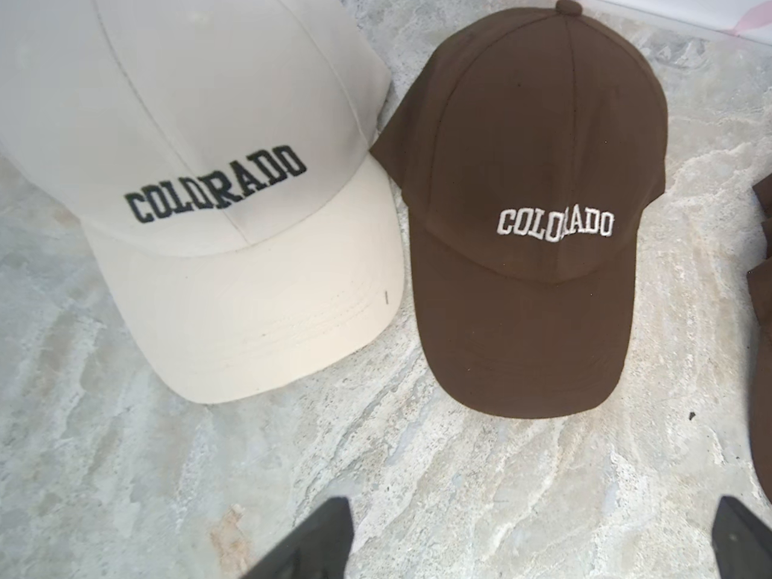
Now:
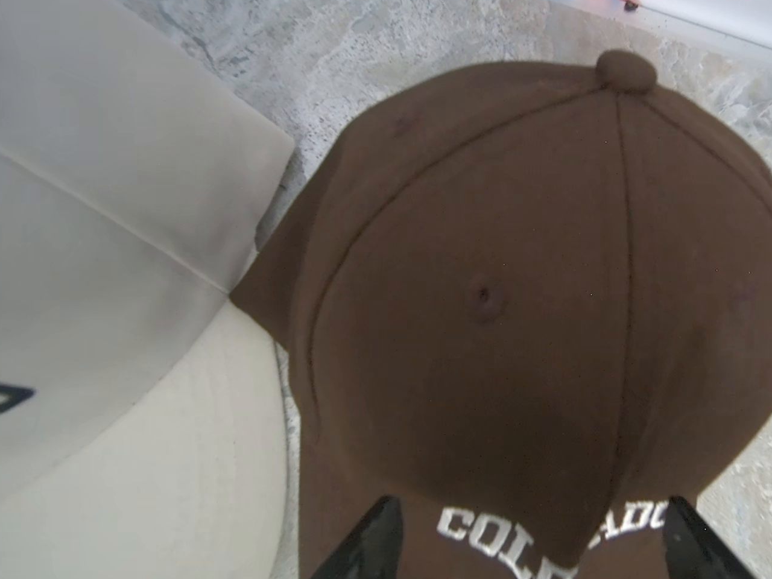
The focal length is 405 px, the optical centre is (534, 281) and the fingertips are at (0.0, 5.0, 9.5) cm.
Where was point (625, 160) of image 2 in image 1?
[571, 39]
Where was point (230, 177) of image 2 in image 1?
[370, 85]
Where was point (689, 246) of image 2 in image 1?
[599, 68]
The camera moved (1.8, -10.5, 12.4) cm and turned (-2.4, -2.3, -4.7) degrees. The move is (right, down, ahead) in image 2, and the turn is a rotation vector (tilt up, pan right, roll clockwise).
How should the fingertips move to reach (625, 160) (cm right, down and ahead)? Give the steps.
Same point in image 1: (571, 39)
Lens distortion: small, but non-square pixels can throw off triangulation
Depth: about 9.1 cm
Right of the camera: about 2.1 cm
Down from the camera: about -2.5 cm
From the fingertips = (right, down, depth) - fingertips = (2.1, -2.5, 9.1) - (0.0, 5.0, 9.5) = (2.1, -7.5, -0.4) cm
Between the fingers? no
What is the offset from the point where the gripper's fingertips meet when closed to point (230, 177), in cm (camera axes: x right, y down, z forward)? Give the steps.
Same point in image 1: (370, 85)
Lens distortion: small
With the camera's turn undone = (370, 85) rotated by (2.4, 2.3, 4.7) degrees = (403, 54)
Shift in x = 403 - 230 = 173 px
Pixels from centre = 403 - 534 = -131 px
Depth = (focal length * move right - pixels from centre * move ahead) / shift = (405 * 1.8 - (-131) * 12.4) / 173 = (729 - (-1624.4)) / 173 = 2353.4 / 173 = 13.6 cm
Right of the camera: about -10.2 cm
Down from the camera: about -3.3 cm
From the fingertips = (right, down, depth) - fingertips = (-10.2, -3.3, 13.6) - (0.0, 5.0, 9.5) = (-10.2, -8.3, 4.1) cm
Between the fingers? no
